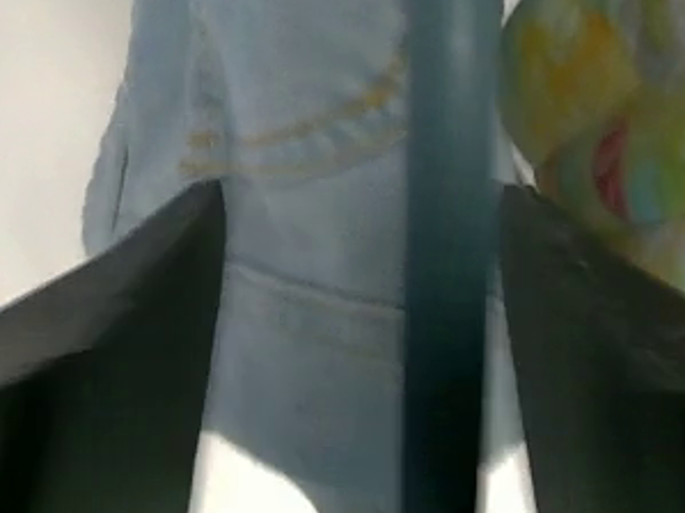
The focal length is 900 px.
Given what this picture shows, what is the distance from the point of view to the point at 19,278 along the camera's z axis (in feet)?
1.860

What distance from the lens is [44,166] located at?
0.586 metres

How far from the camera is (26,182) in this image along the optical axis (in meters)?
0.583

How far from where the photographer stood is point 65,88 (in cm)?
59.9

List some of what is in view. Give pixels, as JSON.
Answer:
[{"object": "hanger", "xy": [441, 51]}, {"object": "skirt", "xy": [269, 28]}]

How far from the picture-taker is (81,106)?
23.47 inches
